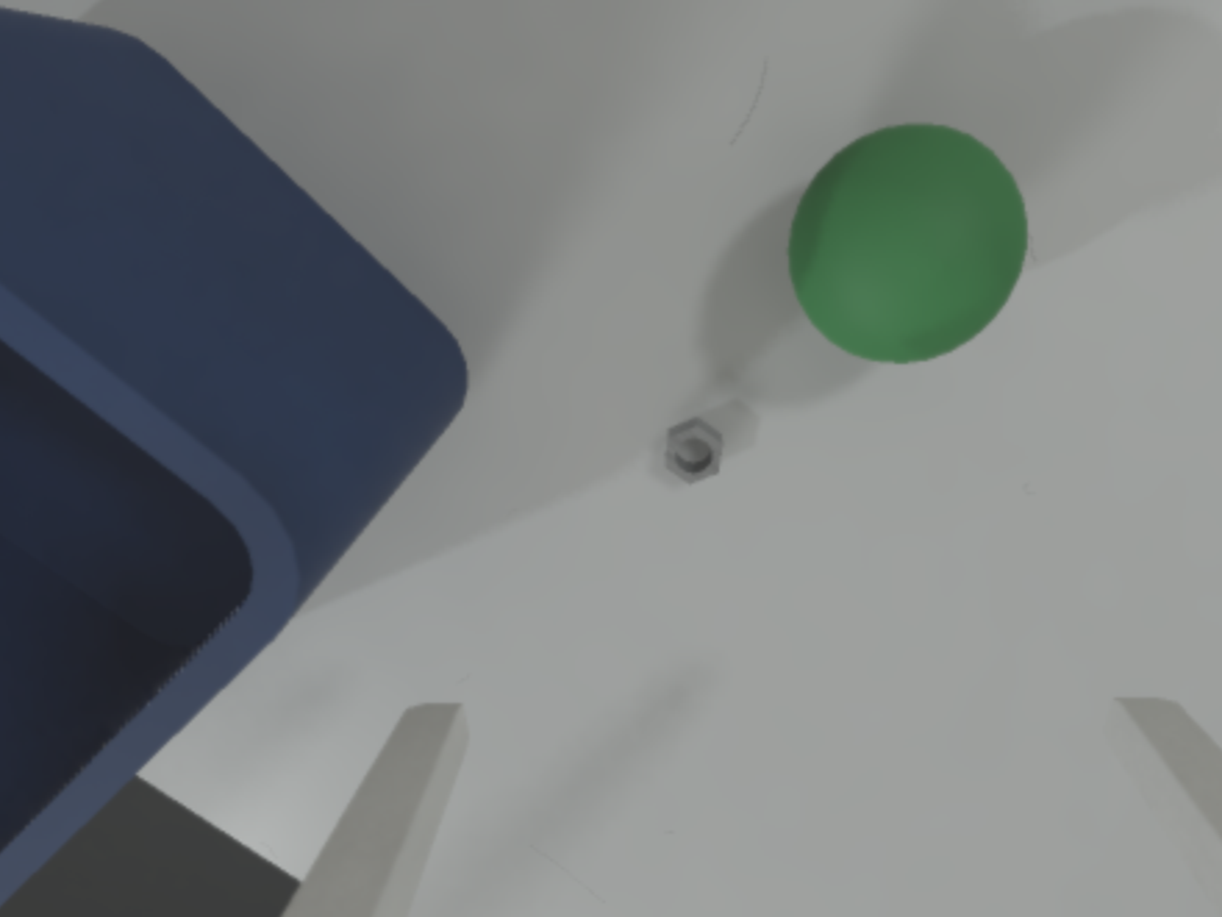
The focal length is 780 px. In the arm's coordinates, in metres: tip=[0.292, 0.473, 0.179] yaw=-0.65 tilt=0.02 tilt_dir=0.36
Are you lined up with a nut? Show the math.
Nut: pixel (692, 468)
Spot straight below the gripper: (739, 460)
Gap right in the image ≈ -0.011 m
Gap up in the image ≈ 0.000 m
Image right, in the arm's axes = (cos(yaw), sin(yaw)) = (cos(-0.65), sin(-0.65)) = (0.796, -0.605)
Image up, in the arm's axes = (-sin(yaw), cos(yaw)) = (0.605, 0.796)
Move = gap right × image right + gap up × image up = -0.011 × (0.796, -0.605) + 0.000 × (0.605, 0.796) = (-0.009, 0.007) m
New position = tip + move = (0.292, 0.473) + (-0.009, 0.007) = (0.283, 0.480) m
Distance to move = √((-0.009)² + 0.007²) = 0.011 m
Lined up (within 0.02 m)? 0.011 < 0.02, so yes
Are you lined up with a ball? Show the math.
Ball: pixel (906, 243)
Spot straight below the gripper: (739, 460)
Gap right in the image ≈ 0.024 m
Gap up in the image ≈ 0.055 m
Image right, in the arm's axes = (cos(yaw), sin(yaw)) = (cos(-0.65), sin(-0.65)) = (0.796, -0.605)
Image up, in the arm's axes = (-sin(yaw), cos(yaw)) = (0.605, 0.796)
Move = gap right × image right + gap up × image up = 0.024 × (0.796, -0.605) + 0.055 × (0.605, 0.796) = (0.052, 0.029) m
New position = tip + move = (0.292, 0.473) + (0.052, 0.029) = (0.344, 0.502) m
Distance to move = √(0.052² + 0.029²) = 0.060 m
Lined up (within 0.02 m)? 0.060 ≥ 0.02, so no
